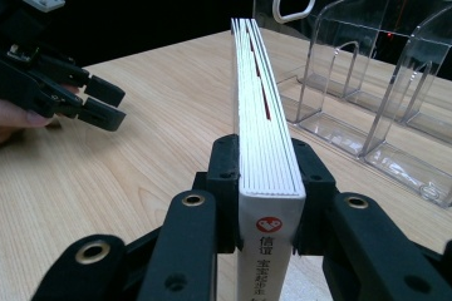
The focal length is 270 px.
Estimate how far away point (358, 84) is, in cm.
36.2
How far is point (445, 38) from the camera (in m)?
0.25
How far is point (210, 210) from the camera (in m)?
0.07
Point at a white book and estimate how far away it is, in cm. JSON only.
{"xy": [271, 186], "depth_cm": 7.4}
